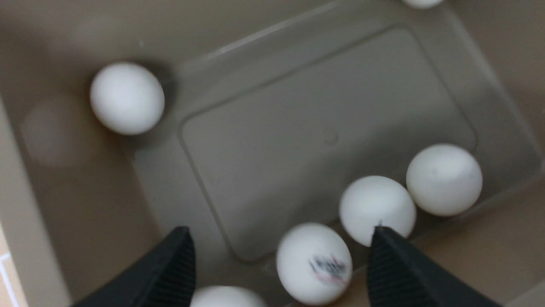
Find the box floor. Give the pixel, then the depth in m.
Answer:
[323,128], 0.245 m

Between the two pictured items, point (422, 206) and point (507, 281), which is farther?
point (422, 206)

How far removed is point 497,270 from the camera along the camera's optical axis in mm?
175

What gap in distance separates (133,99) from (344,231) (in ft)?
0.46

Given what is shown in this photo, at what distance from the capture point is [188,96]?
245 millimetres

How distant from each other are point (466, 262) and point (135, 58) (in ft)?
0.68

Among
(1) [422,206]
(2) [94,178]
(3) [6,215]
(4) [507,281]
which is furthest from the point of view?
(1) [422,206]

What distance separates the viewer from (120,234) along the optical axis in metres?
0.19

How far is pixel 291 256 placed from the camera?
0.630 feet

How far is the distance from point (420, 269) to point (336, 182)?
0.488 feet

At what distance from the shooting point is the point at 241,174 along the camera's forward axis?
0.23 meters

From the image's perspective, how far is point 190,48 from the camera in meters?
0.23

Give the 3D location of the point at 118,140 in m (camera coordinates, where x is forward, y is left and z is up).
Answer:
(0.232, 0.094, 0.011)

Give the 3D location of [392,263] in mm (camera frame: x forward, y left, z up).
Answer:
(98, -30, -27)

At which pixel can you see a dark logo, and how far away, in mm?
(314, 263), 189 mm

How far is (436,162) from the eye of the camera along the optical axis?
20.9cm

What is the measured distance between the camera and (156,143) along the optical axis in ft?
0.78

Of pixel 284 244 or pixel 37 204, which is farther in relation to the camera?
pixel 284 244

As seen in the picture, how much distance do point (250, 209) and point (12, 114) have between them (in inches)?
5.02
